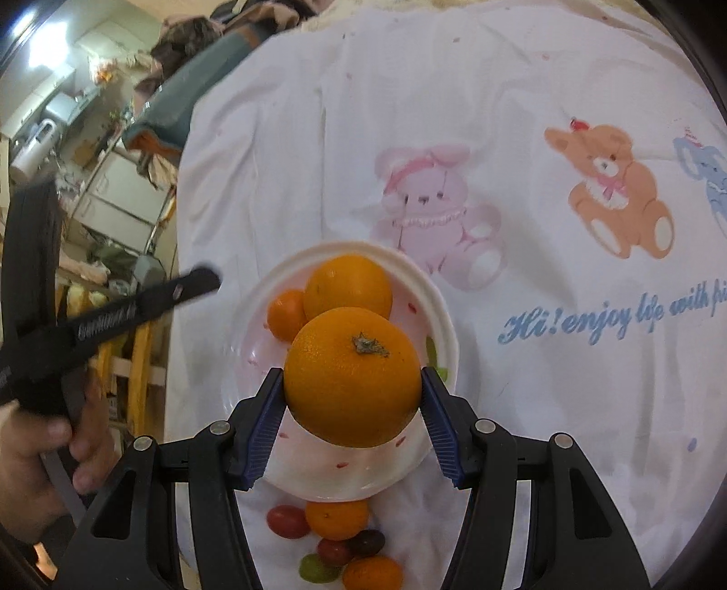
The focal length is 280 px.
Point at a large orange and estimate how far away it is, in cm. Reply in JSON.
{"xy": [352, 380], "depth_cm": 9.6}
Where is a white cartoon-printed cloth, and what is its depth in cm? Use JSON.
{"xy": [539, 152], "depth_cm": 16.4}
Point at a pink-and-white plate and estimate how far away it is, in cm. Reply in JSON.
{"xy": [314, 469], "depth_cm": 17.8}
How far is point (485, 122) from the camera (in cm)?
19.6
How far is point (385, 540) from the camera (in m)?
0.15
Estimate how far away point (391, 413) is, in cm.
9.7
